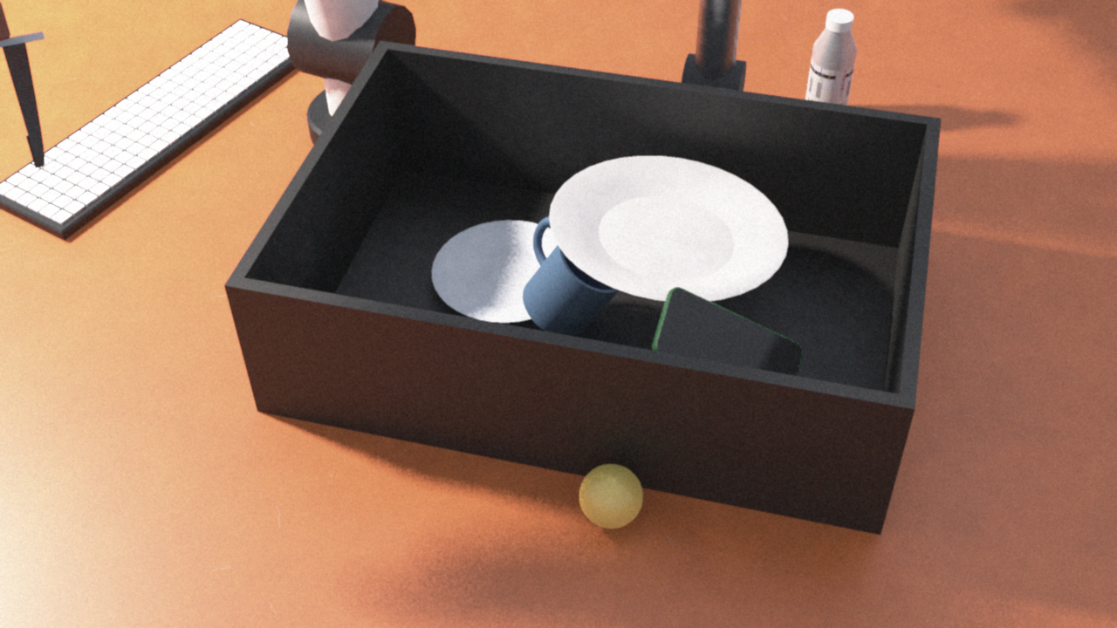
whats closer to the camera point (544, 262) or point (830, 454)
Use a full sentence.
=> Of point (830, 454) and point (544, 262), the one nearer the lens is point (830, 454).
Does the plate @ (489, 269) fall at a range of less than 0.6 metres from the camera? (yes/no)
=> no
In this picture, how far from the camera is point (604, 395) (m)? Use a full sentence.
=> The depth of point (604, 395) is 1.1 metres.
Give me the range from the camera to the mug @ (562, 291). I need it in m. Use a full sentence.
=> The photo places the mug @ (562, 291) at a depth of 1.3 metres.
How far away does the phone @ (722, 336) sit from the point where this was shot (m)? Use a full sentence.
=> The phone @ (722, 336) sits 1.2 metres from the camera.
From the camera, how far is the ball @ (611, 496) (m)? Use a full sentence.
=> From where the picture was taken, the ball @ (611, 496) is about 1.1 metres away.
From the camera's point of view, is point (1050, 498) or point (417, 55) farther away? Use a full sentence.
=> Out of point (417, 55) and point (1050, 498), the one further from the camera is point (417, 55).
